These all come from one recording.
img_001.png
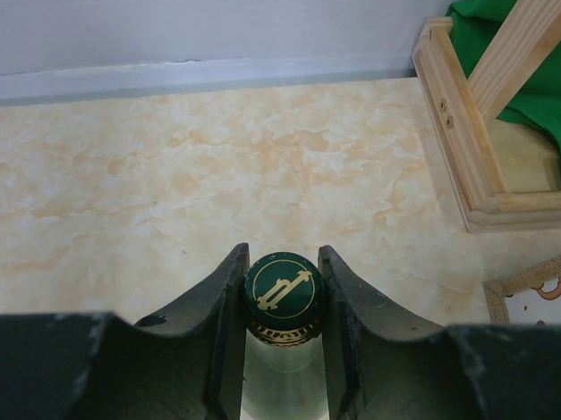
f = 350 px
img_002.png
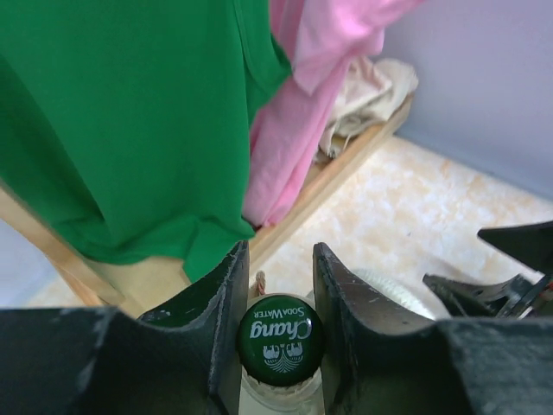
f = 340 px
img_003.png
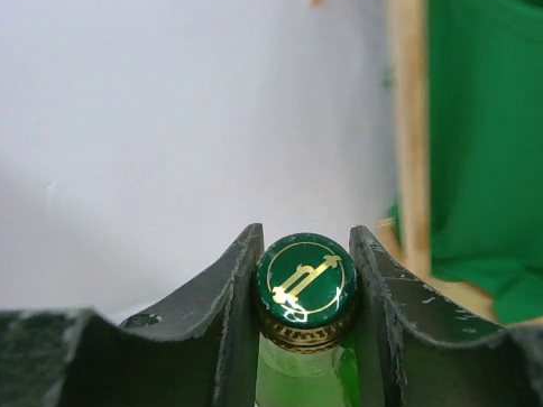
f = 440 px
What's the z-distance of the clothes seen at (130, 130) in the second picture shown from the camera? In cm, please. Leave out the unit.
28.0
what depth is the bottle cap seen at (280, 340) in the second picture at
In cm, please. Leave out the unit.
9.4
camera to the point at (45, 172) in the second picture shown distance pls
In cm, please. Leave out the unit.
31.9
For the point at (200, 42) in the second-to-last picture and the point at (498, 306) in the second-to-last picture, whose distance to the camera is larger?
point at (498, 306) in the second-to-last picture
